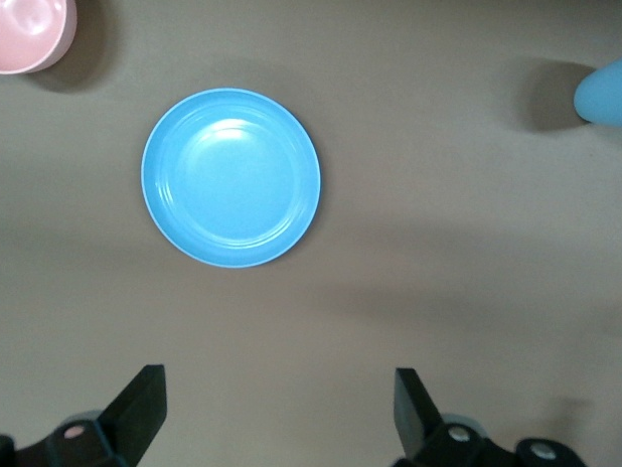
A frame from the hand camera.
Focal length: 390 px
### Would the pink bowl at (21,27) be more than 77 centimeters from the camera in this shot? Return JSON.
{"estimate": false}

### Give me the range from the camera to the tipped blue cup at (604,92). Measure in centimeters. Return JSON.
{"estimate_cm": 39.0}

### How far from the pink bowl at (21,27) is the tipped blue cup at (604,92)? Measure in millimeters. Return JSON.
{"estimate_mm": 604}

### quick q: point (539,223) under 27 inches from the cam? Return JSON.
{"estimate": true}

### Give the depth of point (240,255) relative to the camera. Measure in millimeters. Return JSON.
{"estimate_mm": 462}

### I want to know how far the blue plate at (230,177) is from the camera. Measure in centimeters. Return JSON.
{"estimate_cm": 45.0}

